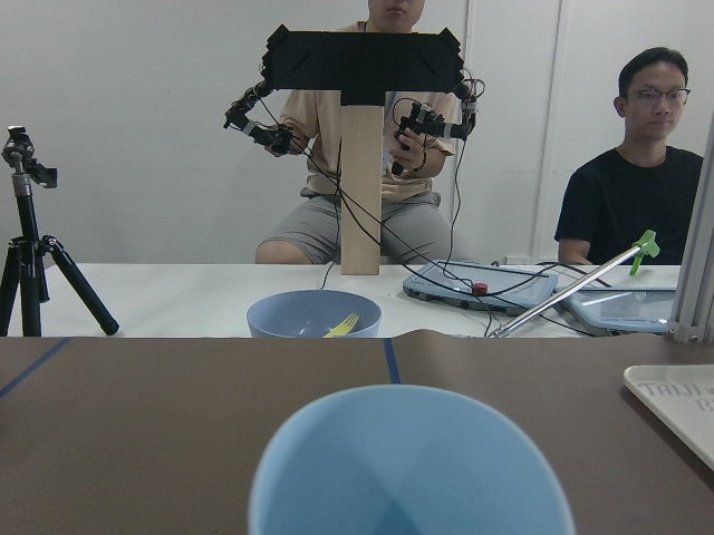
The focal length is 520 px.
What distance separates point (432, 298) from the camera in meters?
1.08

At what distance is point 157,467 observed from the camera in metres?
0.42

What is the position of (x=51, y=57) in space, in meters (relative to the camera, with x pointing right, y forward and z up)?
(-1.323, 2.234, 0.924)

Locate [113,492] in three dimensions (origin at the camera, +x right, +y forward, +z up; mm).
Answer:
(-184, 389, -167)

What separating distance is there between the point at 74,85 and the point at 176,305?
5.765 ft

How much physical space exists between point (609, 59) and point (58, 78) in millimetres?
2486

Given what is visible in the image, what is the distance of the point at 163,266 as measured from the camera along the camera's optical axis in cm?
129.2

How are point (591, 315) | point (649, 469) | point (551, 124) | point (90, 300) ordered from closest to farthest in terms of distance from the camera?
point (649, 469) → point (90, 300) → point (591, 315) → point (551, 124)

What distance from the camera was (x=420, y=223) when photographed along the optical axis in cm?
152.2

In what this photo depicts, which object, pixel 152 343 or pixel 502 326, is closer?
pixel 152 343

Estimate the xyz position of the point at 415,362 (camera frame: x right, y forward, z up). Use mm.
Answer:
(66, 592, -106)

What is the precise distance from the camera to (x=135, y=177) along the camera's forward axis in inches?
95.25

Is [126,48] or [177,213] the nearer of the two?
[126,48]

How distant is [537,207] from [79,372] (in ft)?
7.84

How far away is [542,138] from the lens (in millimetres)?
2487

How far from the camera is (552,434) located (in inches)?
18.40

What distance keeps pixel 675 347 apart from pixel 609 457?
0.905 ft

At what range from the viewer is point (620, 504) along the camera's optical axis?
38.5cm

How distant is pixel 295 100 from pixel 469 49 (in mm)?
1062

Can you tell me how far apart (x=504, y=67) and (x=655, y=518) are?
2341 mm

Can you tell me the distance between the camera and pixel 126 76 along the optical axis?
2.28m

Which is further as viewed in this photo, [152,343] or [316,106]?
[316,106]

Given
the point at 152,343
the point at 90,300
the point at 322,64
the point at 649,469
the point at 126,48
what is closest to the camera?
the point at 649,469
